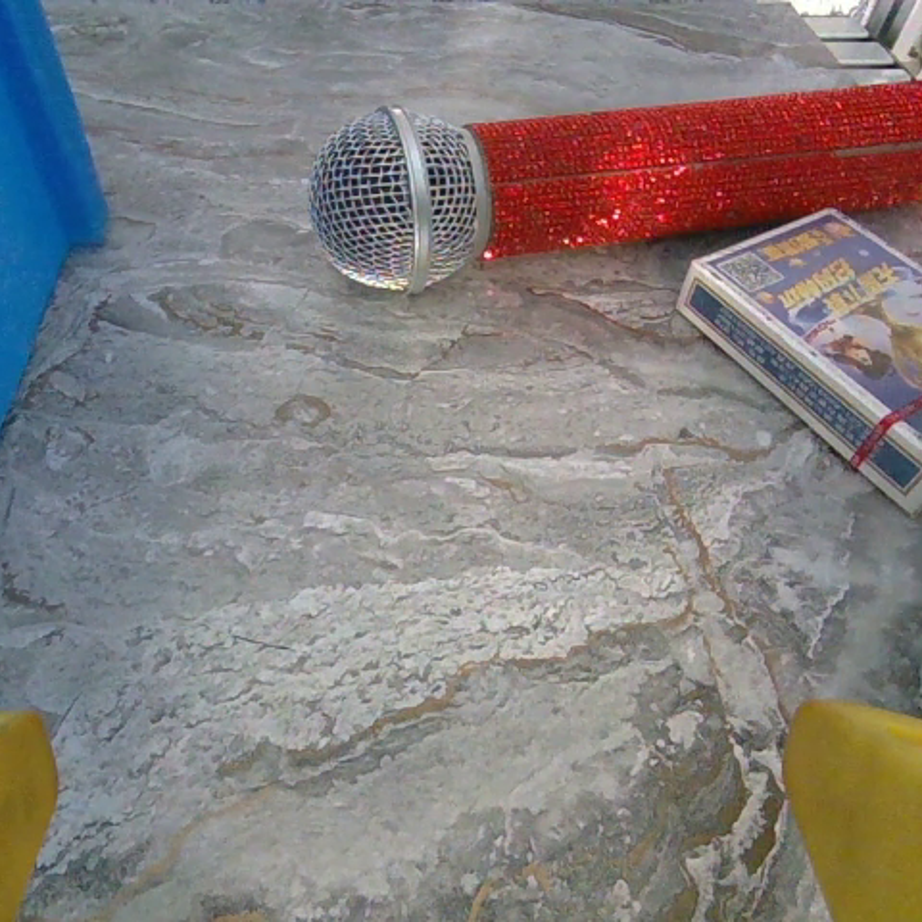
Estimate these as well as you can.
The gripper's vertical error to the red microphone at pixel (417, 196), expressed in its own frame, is 5.1 cm up.
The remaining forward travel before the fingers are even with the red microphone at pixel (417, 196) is 13.8 cm.
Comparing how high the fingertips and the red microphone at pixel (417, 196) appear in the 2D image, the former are lower.
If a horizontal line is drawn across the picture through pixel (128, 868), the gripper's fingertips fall above it.
